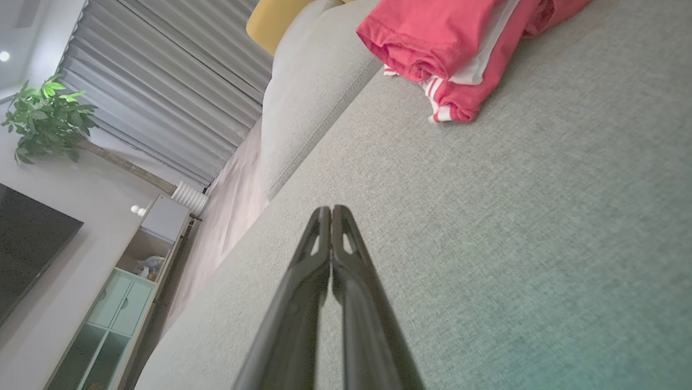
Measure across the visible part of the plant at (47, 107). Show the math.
Physical size ≈ 68.9 cm
Edges: (45, 80), (51, 154)
Apparent size = sqrt((51 - 45)^2 + (154 - 80)^2) = 74 px
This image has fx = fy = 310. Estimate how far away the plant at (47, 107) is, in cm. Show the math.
Depth = focal length * physical size / apparent size = 310 * 68.9 / 74 = 288.6 cm
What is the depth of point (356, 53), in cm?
59.6
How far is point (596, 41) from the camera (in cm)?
15.5
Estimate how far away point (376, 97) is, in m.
0.337
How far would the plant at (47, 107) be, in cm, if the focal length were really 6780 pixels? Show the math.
Depth = focal length * physical size / apparent size = 6780 * 68.9 / 74 = 6312.7 cm
